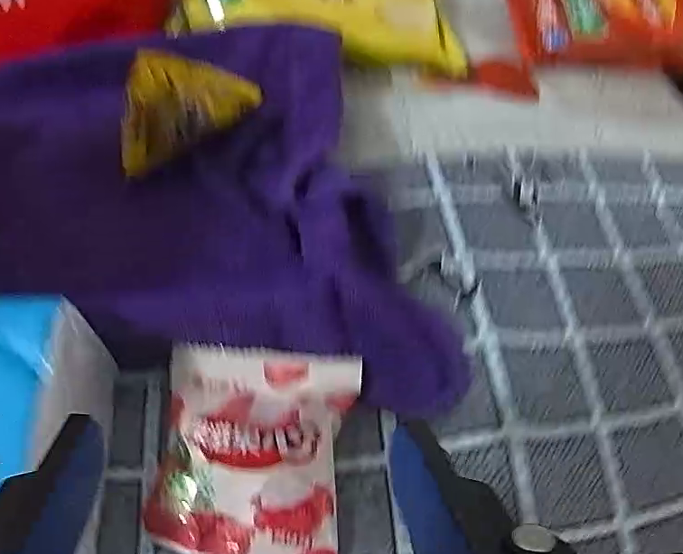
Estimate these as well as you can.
Estimate the camera's range to the spot at pixel (382,491). Use cm. Number only.
17.7
distance camera the spot at pixel (112,252)
Use cm. Number only.
23.3
is the spot at pixel (439,526) nearer to camera compared to the spot at pixel (321,291)
(yes/no)
yes
What distance separates the spot at pixel (592,309) from the camera? Use cm. Number only.
22.2
distance from the spot at pixel (463,74) to the spot at pixel (439,526)? Use cm. Number only.
30.9
Length of the straight line joining the spot at pixel (112,252) and the spot at pixel (643,34)? Use cm. Number only.
39.0
